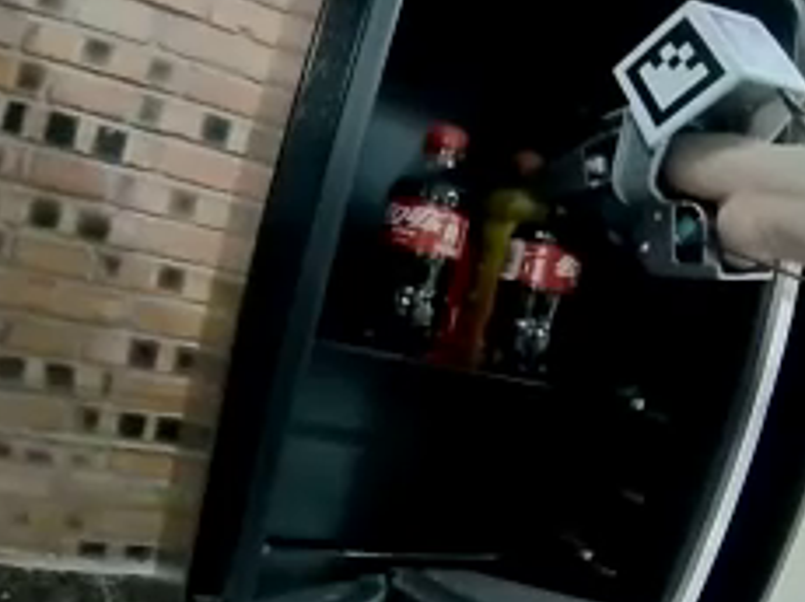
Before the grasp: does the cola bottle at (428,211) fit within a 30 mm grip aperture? No
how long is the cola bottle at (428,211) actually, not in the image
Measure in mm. 163
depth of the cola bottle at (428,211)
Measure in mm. 346
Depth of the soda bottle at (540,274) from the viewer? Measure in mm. 393
